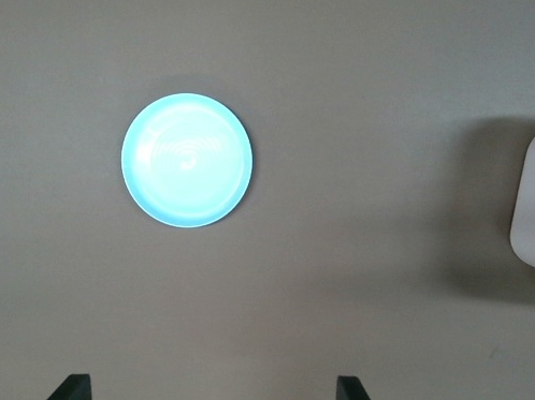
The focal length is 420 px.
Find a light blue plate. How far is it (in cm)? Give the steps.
Pixel: (187, 157)
Opposite edges: (186, 93), (186, 226)
Size in pixels = 226 - 93 = 133 px
Actual size ≈ 18.5 cm
Depth = focal length * actual size / size in pixels = 420 * 18.5 / 133 = 58.4 cm
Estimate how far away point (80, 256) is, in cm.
63.1
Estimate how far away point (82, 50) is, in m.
0.58
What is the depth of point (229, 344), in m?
0.64
